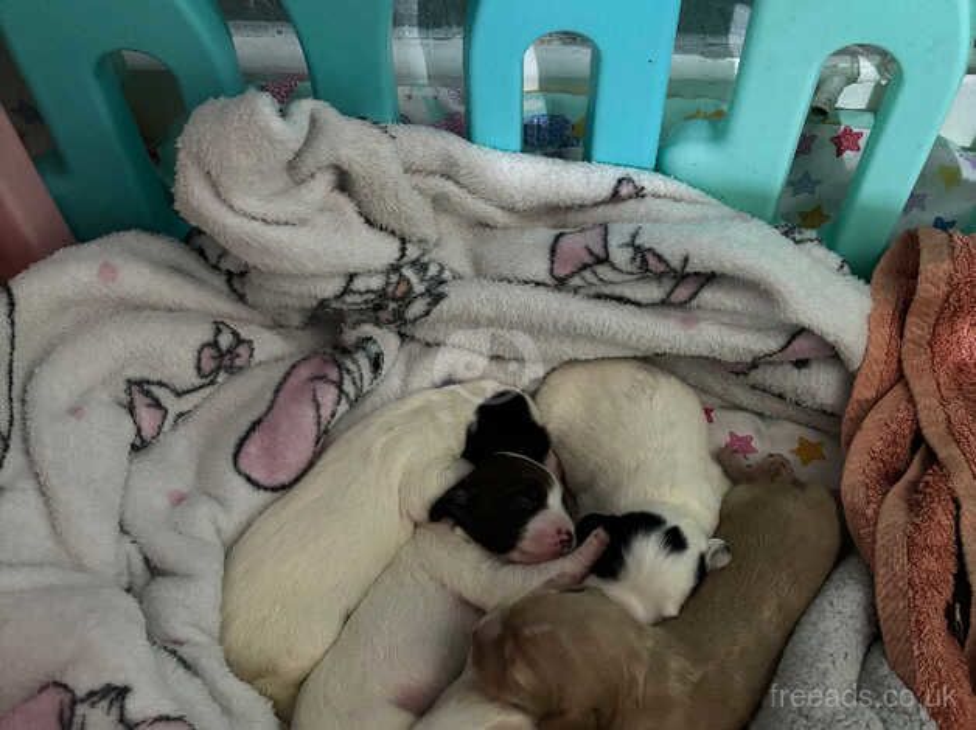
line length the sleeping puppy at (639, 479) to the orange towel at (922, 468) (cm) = 18.7
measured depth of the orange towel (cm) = 92.3
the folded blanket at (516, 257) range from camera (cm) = 98.0
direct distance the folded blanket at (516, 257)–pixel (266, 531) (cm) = 25.8
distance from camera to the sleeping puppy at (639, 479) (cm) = 95.2
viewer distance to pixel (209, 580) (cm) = 88.4
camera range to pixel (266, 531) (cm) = 91.0
